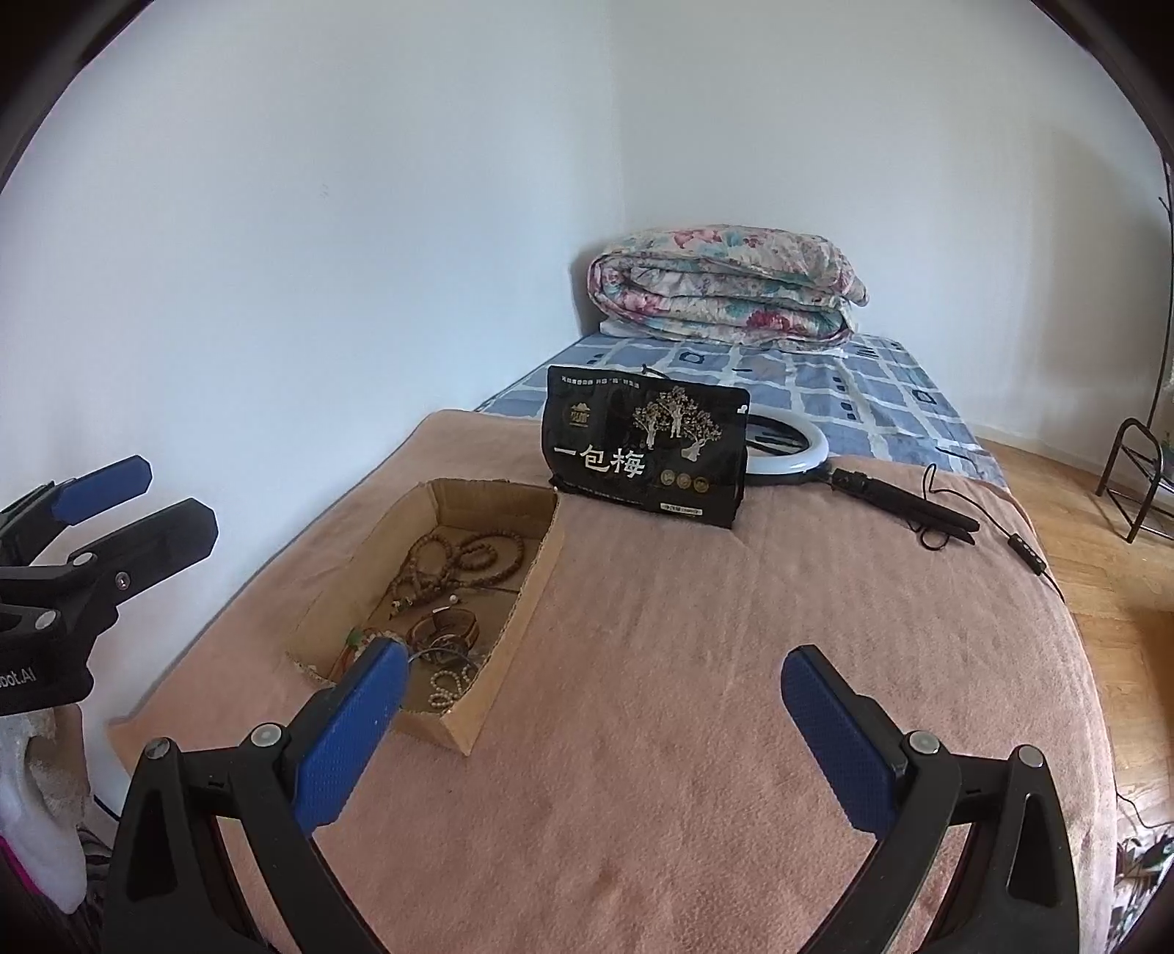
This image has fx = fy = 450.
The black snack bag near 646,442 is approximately 15 cm in width.
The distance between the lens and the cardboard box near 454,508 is 49 cm.
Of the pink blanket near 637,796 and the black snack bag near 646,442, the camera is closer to the pink blanket.
